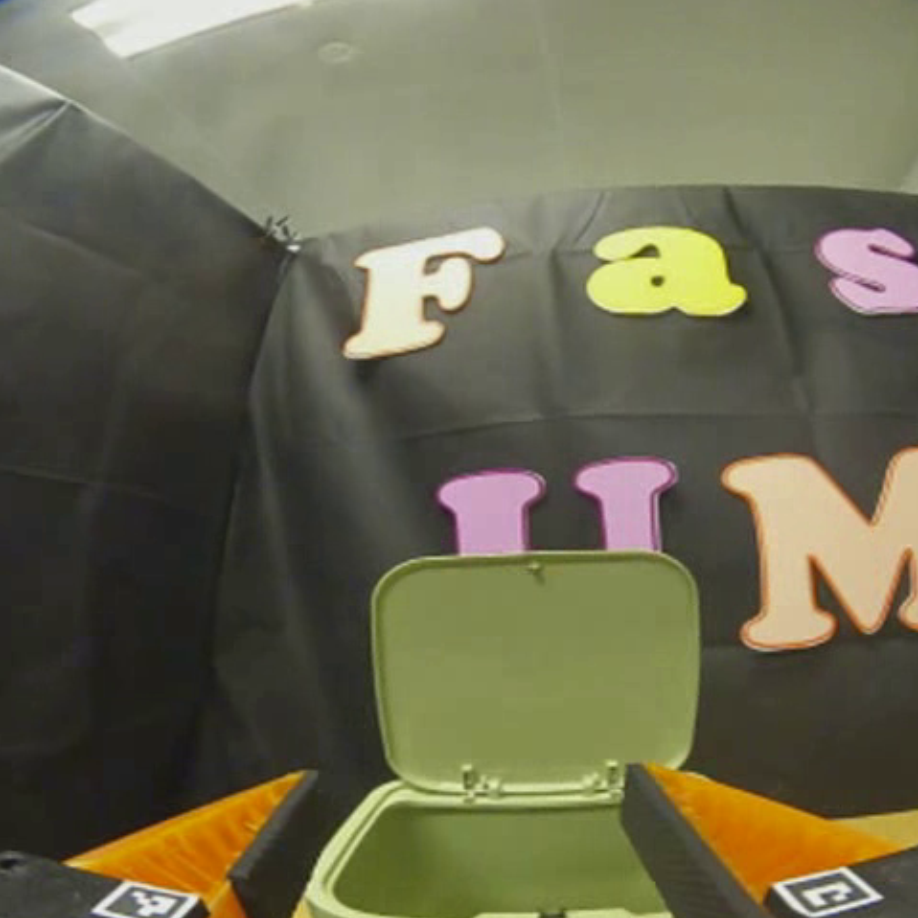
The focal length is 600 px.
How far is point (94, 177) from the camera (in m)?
0.611
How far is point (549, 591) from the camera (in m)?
0.342
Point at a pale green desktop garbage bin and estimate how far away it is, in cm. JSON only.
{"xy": [510, 890], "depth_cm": 34.1}
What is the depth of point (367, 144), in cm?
150.0
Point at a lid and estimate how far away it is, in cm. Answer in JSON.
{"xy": [535, 646], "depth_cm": 34.3}
